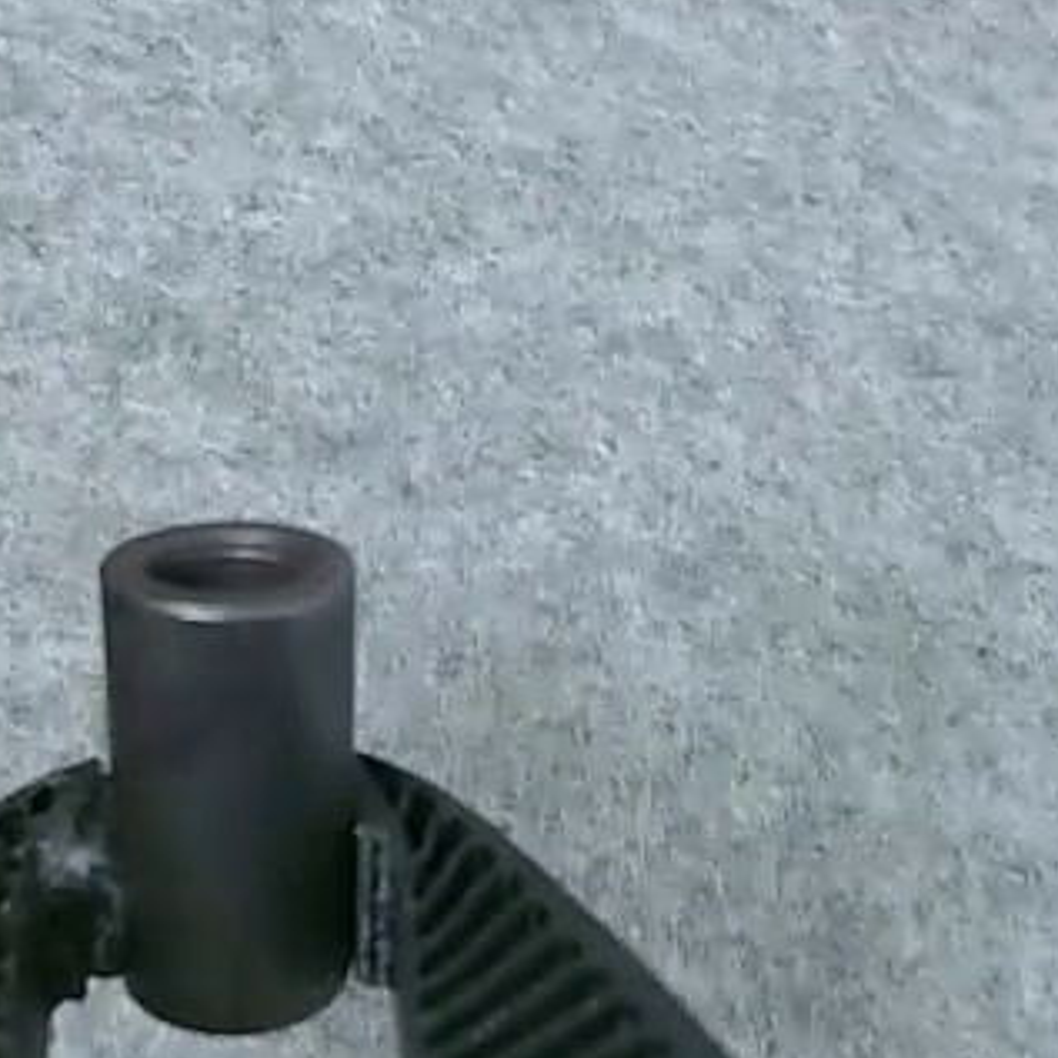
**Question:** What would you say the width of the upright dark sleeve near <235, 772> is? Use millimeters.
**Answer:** 19 mm

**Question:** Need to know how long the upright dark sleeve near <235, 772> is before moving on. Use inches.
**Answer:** 1.6 in

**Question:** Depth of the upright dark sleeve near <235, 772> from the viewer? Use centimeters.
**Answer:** 11.4 cm

